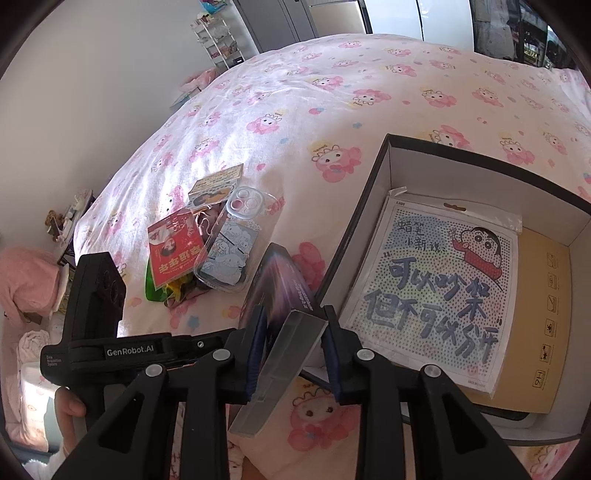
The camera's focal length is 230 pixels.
Query: Using depth, how far is the cartoon card located at (439, 295) from the open container located at (373, 184)? I need it in cm.
Result: ~11.9 cm
Query: Find the depth of point (332, 155). I need it in cm.
Result: It's 33.9 cm away.
Query: What's the range from the camera to the open container located at (373, 184)? I need it in cm.
Result: 19.1 cm, roughly.
Query: Report the depth value at the cartoon card located at (439, 295). I need it in cm.
Result: Estimated at 17.5 cm.
Query: Point (201, 165): less than 82 cm from camera?
Result: Yes
Query: Estimate depth: point (373, 156). I need it in cm.
Result: It's about 31.5 cm away.
Query: I'd like to know which is nearer the camera: point (432, 285) or point (334, 343).
Result: The nearer one is point (334, 343).
Query: Check: point (266, 411) nearer than 4.1 cm to camera?
Result: No
